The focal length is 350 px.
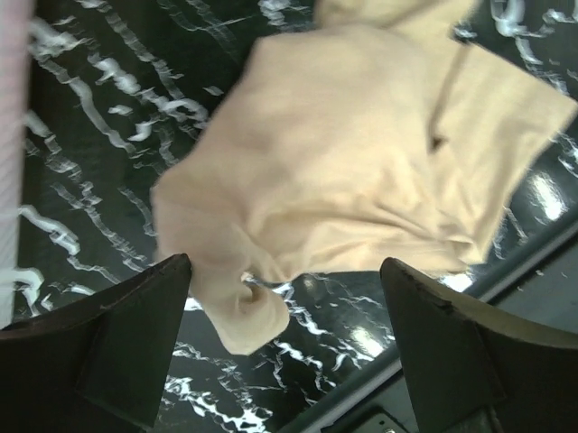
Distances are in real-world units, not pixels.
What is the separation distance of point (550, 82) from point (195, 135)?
293 mm

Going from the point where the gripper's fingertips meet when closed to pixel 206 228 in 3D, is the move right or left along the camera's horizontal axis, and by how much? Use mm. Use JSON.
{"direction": "left", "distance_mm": 40}

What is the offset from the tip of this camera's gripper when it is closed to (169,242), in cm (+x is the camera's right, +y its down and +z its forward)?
(-5.8, -0.8, 2.4)

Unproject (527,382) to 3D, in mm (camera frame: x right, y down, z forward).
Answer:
(42, 29, 62)

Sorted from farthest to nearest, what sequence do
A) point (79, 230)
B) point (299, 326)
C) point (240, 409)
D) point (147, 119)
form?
1. point (240, 409)
2. point (299, 326)
3. point (79, 230)
4. point (147, 119)

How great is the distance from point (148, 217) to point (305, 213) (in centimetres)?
13.8

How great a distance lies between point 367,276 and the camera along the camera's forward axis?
1.076 feet

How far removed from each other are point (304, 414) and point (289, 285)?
0.161 meters

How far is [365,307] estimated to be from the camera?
33.9 cm

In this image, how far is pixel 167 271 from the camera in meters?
0.119

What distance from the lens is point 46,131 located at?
253 mm

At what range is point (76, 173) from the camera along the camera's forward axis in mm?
265

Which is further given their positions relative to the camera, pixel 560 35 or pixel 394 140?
pixel 560 35

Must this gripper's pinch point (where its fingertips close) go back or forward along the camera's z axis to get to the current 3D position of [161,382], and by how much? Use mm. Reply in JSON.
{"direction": "back", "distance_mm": 33}

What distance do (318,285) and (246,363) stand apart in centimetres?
10.7

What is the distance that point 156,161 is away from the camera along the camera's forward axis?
0.270m

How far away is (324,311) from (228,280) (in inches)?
7.41

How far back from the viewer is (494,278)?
0.351 meters

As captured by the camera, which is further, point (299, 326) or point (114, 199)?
point (299, 326)

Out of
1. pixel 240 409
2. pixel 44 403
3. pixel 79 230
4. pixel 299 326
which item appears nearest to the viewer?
pixel 44 403

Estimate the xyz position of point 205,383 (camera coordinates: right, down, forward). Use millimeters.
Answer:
(-84, 162, 345)

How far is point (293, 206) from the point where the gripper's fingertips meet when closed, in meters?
0.070

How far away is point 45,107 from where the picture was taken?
24.7 centimetres

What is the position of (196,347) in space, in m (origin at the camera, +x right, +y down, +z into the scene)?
(-0.088, 0.120, 0.329)

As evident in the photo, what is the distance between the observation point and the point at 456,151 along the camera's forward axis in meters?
0.288

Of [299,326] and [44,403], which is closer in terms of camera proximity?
[44,403]

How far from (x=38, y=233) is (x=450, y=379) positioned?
30.5 cm
